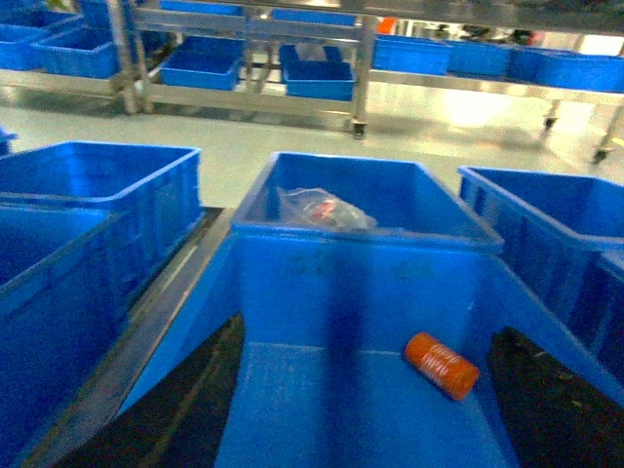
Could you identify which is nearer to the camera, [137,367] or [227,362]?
[227,362]

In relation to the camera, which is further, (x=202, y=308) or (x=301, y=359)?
(x=301, y=359)

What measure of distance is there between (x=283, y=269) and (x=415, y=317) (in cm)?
18.0

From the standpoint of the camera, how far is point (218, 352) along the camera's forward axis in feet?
0.28

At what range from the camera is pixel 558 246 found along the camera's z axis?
21.49 inches

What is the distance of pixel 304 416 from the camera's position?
43.1cm

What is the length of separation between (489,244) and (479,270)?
0.117 feet

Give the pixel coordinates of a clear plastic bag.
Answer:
(322, 207)

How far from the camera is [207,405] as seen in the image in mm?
77

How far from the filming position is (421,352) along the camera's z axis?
484 millimetres

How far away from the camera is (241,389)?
453 mm

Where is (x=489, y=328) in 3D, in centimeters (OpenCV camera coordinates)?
(19.5, 9.7, 44.6)

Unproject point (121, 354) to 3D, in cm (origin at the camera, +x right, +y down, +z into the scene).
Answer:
(-24.3, 13.8, 48.2)

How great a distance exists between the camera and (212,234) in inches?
32.58

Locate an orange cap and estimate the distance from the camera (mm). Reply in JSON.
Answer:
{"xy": [441, 366], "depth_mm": 461}

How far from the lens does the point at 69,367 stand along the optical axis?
1.374ft

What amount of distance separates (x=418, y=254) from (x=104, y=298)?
38.9 centimetres

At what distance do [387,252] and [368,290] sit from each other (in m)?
0.06

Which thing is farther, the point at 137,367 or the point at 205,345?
the point at 137,367
